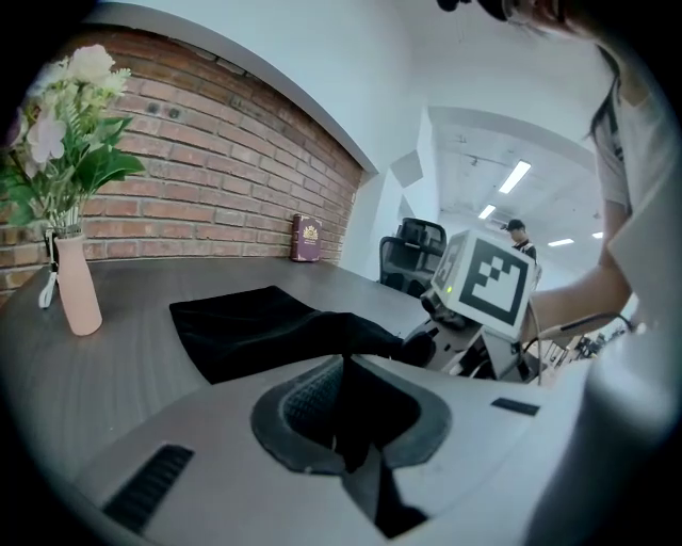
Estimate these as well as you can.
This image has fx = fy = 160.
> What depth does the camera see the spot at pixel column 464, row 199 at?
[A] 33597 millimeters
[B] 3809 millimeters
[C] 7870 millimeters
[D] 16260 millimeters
[B]
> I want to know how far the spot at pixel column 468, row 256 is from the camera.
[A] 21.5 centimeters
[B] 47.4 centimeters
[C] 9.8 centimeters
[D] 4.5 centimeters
[C]
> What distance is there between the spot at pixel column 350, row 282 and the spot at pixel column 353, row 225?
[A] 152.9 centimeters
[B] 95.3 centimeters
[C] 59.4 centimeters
[C]
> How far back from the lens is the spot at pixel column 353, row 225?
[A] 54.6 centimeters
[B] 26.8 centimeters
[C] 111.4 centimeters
[C]
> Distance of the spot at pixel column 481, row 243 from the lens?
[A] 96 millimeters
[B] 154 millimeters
[A]
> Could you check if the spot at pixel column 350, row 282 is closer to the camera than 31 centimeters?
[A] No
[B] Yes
[A]
